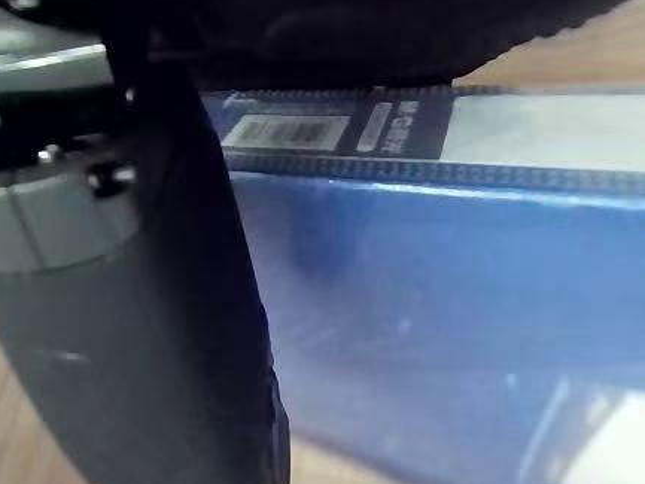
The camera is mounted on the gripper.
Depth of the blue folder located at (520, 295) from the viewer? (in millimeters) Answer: 76 mm
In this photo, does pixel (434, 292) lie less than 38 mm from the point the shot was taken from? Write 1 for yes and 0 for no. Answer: 0
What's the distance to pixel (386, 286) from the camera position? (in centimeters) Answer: 8.3 cm
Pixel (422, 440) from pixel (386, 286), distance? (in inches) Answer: 2.4 in
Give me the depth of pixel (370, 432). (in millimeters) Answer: 128 mm
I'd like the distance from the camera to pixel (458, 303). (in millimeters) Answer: 82 mm
